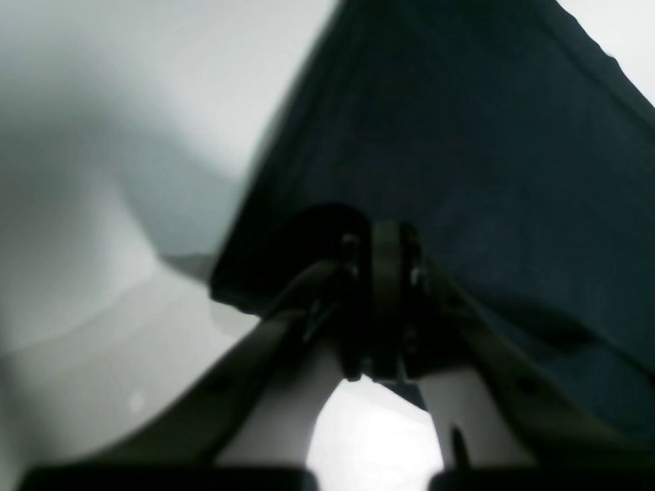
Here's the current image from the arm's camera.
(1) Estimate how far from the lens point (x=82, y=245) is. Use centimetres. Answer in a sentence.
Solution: I'd estimate 16.4 centimetres.
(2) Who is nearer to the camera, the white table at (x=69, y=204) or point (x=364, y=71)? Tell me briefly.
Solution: The white table at (x=69, y=204).
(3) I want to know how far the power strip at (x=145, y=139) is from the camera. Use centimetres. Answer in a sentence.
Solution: I don't see any power strip in this image.
